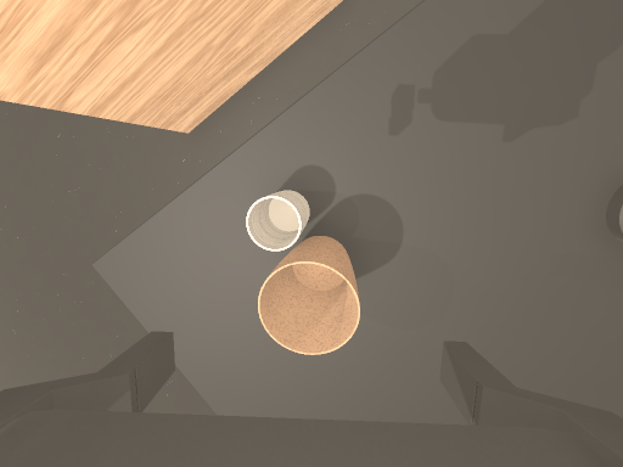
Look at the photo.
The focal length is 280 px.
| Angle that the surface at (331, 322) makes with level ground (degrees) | 87° |
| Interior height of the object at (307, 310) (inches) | 5 inches |
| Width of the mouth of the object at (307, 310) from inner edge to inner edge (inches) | 4 inches |
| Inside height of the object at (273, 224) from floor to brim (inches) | 3 inches |
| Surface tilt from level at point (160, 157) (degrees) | 0° |
